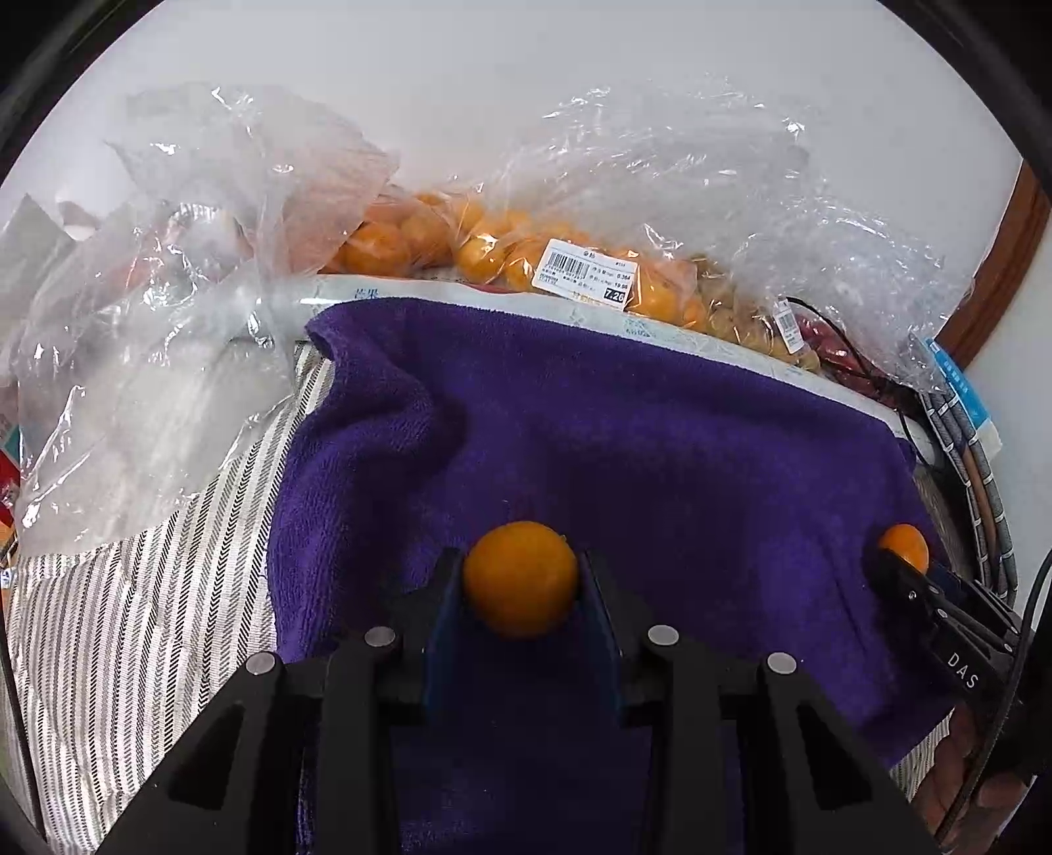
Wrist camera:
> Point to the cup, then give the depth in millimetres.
Not visible
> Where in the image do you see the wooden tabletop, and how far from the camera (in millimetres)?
Wooden tabletop not found
> Point to the purple towel, then give the depth in millimetres.
(625, 433), 178 millimeters
> Compared to 20 millimeters, is the small smooth orange fruit located at (520, 577) wider? True or false?
True
